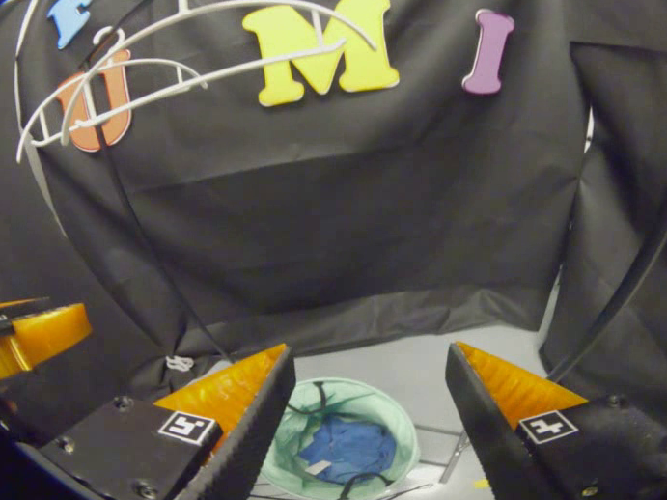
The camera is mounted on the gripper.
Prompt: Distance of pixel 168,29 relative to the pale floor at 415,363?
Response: 1498 millimeters

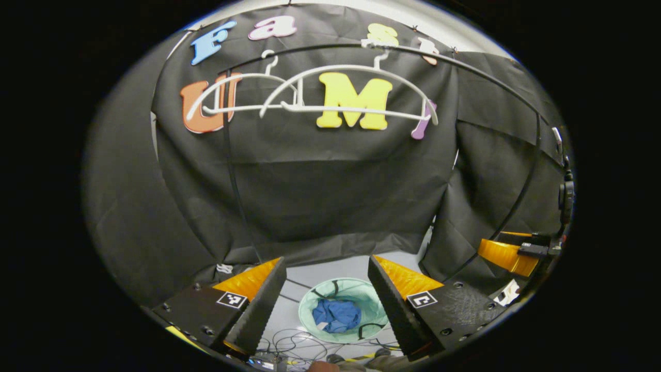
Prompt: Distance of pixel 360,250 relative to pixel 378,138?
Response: 904 millimeters

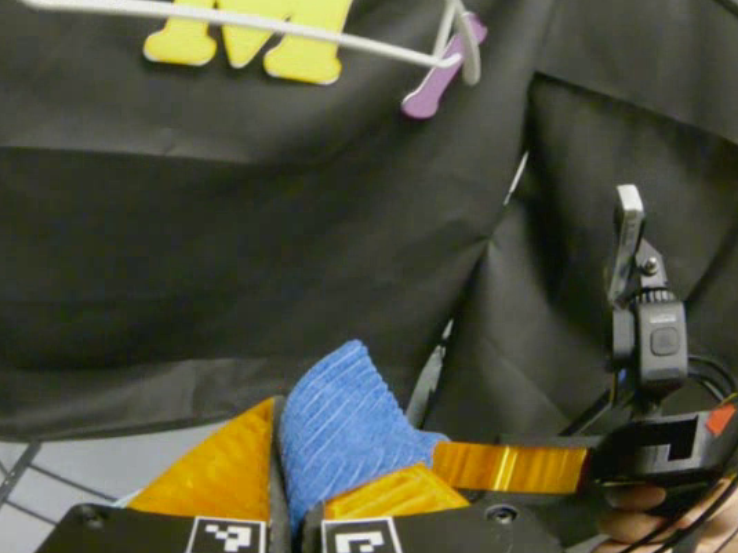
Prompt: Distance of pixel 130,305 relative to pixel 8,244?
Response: 265 millimeters

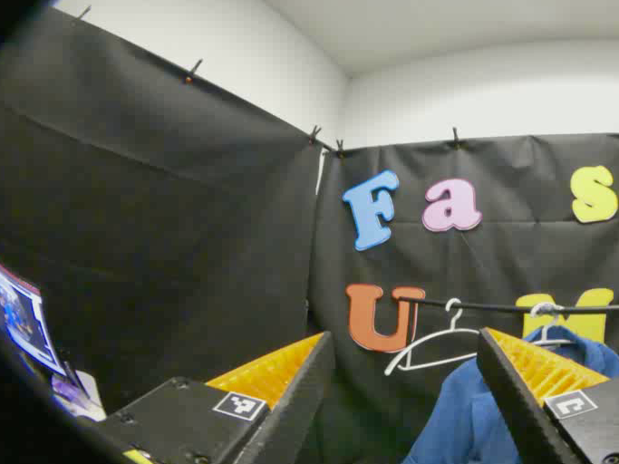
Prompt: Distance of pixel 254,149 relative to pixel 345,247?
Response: 545 millimeters

